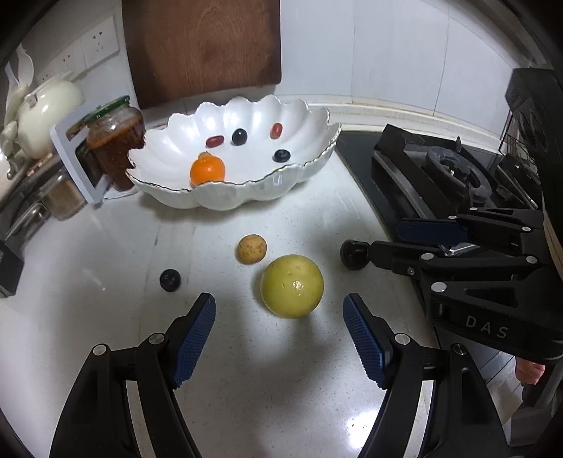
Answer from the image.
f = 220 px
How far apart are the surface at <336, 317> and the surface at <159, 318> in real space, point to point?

0.155 m

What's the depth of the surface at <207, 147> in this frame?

0.326 m

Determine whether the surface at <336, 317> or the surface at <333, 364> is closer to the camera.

the surface at <333, 364>

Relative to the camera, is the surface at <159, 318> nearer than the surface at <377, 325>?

no

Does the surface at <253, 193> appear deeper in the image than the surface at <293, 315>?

yes

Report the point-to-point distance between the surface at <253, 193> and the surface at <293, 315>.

0.111 m

